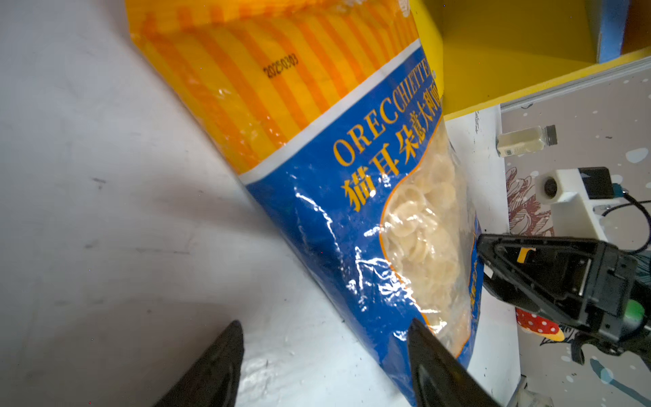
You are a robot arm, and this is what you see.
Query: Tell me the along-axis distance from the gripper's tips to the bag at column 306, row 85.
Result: 44 millimeters
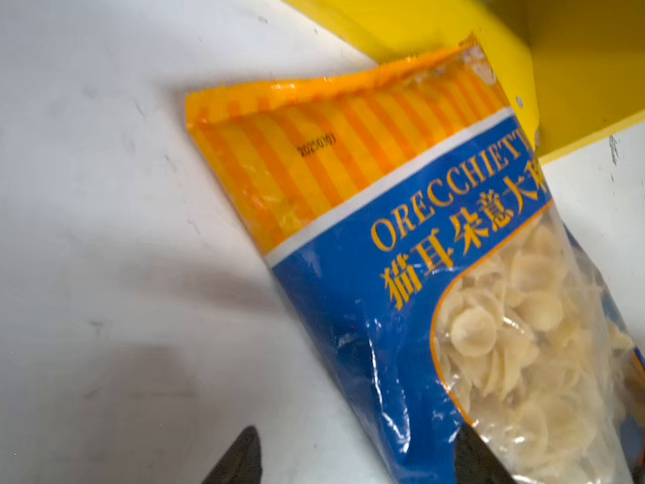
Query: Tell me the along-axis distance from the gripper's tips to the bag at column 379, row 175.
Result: 69 millimeters
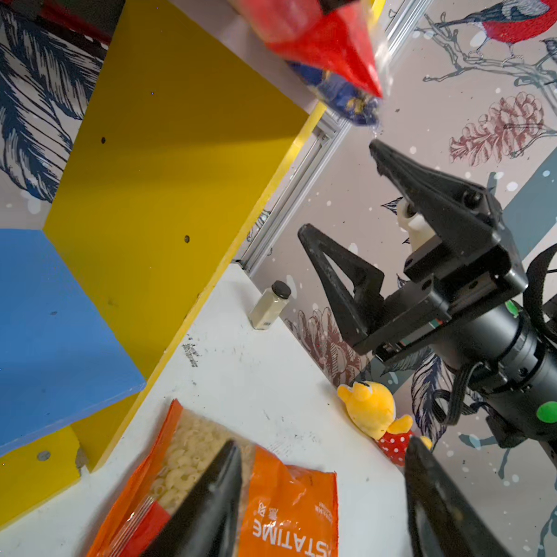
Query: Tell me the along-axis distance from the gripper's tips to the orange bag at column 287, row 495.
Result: 170 millimeters
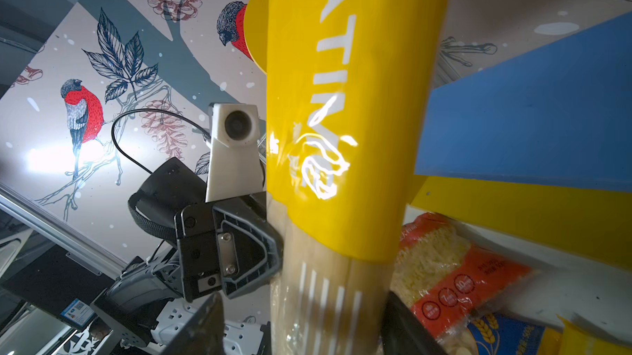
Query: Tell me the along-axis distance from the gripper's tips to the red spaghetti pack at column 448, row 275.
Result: 160 millimeters
